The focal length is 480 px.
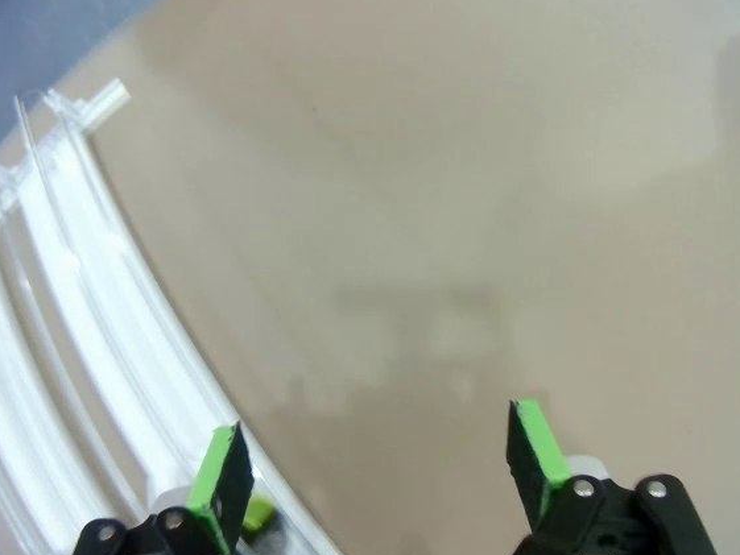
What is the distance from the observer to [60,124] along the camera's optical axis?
280 millimetres

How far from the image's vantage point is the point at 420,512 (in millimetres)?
229

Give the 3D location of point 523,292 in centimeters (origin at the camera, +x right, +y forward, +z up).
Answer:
(7.9, 23.7, -0.7)

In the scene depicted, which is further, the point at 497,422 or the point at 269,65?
the point at 269,65

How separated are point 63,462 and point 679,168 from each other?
420 mm

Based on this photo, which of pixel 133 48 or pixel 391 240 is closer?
pixel 391 240

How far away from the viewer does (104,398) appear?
25.1cm

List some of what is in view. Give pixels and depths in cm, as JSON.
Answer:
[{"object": "thin rails", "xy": [106, 298], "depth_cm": 25.8}]

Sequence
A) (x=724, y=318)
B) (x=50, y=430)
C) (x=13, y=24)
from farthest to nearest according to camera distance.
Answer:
(x=13, y=24)
(x=50, y=430)
(x=724, y=318)

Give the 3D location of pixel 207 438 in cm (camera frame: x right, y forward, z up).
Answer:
(-8.8, 24.0, -8.8)

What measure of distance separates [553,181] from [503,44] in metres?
0.090

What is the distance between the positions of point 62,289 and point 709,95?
43.4 cm

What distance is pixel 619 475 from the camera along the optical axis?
0.220 m

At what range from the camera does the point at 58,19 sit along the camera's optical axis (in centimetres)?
109.6

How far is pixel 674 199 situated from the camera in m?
0.233

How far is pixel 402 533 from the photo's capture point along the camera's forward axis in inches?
9.00

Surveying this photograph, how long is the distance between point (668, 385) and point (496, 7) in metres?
0.245

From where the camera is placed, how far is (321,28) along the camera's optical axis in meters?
0.269
